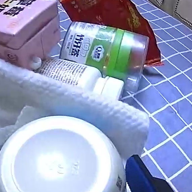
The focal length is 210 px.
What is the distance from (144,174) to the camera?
0.091 meters

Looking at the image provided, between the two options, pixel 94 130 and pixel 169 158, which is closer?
pixel 94 130

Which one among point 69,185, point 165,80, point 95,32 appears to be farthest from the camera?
point 165,80

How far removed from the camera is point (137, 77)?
0.165m

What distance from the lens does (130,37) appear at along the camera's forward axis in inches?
6.48

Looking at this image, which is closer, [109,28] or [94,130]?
[94,130]

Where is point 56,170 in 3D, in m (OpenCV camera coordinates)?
(-0.018, 0.034, 0.089)

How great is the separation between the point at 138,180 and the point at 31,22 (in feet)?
0.353

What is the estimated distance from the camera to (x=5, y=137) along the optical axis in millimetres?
128

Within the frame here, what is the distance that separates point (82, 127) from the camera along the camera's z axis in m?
0.105

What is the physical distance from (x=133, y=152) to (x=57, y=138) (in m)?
0.057

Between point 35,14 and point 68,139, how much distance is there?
0.262 feet

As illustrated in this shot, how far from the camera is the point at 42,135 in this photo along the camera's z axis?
10.0cm

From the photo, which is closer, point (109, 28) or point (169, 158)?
point (169, 158)

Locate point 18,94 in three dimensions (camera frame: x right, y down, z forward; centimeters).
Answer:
(-4.8, -0.1, 12.3)

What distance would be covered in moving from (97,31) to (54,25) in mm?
41

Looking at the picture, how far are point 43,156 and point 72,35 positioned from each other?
11.0 centimetres

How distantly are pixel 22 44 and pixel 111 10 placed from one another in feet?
0.366

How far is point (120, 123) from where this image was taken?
0.121 m

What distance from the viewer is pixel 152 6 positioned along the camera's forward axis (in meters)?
0.339

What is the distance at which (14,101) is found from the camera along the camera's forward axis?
128 millimetres

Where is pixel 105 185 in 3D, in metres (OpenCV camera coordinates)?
(0.005, 0.040, 0.086)

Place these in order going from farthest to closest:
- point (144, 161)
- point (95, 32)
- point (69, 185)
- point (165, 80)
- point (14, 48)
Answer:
point (165, 80) → point (95, 32) → point (144, 161) → point (14, 48) → point (69, 185)
